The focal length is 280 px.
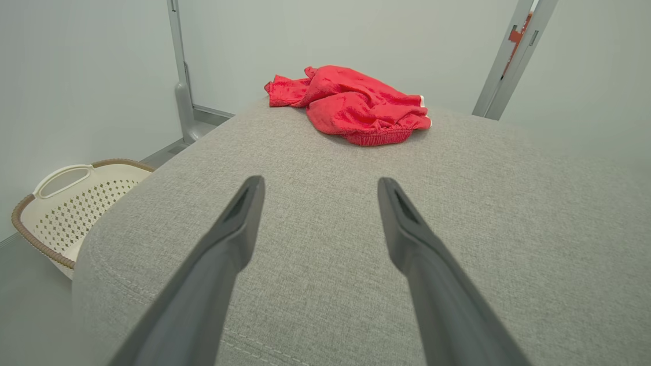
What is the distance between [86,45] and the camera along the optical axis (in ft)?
1.633

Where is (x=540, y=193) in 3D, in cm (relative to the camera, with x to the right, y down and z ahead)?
(23.4, 1.1, 31.1)

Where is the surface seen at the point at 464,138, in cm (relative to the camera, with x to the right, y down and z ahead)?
(19.5, -6.3, 39.7)

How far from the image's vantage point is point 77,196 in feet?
1.895

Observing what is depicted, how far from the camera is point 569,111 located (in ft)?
2.338

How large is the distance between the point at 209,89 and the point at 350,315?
1.043 meters

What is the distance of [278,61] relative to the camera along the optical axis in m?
0.885

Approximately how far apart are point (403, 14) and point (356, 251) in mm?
712

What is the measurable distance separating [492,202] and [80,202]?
0.770 metres

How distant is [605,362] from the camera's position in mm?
189

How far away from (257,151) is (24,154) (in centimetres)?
48.6

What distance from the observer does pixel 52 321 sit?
1.496 ft

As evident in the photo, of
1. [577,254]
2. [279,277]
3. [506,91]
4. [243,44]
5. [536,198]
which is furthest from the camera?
[243,44]

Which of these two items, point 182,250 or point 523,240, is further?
point 523,240

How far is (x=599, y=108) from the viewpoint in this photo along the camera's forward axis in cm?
68.6

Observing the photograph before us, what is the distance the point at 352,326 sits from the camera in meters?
0.195

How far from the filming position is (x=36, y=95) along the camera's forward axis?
0.446 meters

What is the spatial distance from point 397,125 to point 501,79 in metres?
0.555

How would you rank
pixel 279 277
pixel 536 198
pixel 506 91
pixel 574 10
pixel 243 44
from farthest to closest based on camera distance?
pixel 243 44
pixel 506 91
pixel 574 10
pixel 536 198
pixel 279 277

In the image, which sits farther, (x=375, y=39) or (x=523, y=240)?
(x=375, y=39)

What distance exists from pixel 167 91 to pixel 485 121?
756 millimetres

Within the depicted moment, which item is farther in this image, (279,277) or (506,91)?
(506,91)

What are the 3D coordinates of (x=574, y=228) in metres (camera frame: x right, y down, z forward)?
(0.239, 0.043, 0.275)
